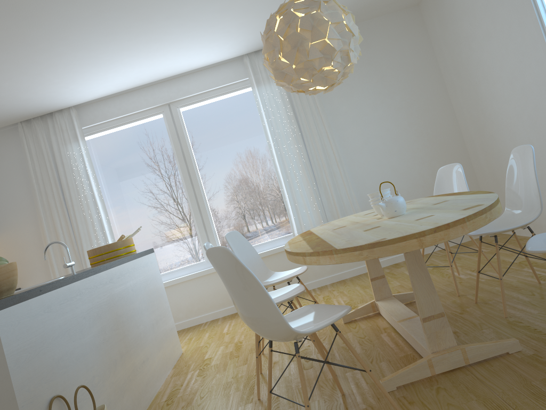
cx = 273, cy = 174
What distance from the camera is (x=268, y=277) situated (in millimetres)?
3680

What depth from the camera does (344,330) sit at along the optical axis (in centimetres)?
335

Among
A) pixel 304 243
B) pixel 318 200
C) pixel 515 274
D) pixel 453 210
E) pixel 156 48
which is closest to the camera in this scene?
pixel 453 210

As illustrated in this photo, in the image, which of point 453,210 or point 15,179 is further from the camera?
point 15,179

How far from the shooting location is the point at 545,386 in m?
1.86

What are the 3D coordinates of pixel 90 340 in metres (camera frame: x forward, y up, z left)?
(2.52, -0.88, 0.97)

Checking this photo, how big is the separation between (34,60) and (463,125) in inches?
169

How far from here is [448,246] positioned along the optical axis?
3.83 metres

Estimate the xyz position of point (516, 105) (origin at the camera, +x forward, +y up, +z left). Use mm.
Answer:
(4056, 599, -2097)

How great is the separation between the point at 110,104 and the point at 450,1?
3764 millimetres

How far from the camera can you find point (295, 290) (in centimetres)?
286

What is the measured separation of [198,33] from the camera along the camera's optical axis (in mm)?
4332

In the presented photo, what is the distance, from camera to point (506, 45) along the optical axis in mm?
3947

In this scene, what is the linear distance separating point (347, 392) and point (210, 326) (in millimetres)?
2740

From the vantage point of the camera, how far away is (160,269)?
17.4ft

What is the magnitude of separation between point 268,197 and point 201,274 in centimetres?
112

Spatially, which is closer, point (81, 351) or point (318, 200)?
point (81, 351)

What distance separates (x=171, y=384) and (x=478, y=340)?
6.84 ft

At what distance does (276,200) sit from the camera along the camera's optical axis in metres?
5.34

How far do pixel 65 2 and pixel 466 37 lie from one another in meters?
3.54

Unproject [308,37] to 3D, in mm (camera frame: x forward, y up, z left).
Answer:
(2735, 799, -206)

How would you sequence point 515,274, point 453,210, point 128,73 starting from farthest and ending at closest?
1. point 128,73
2. point 515,274
3. point 453,210

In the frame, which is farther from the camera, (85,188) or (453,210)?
(85,188)
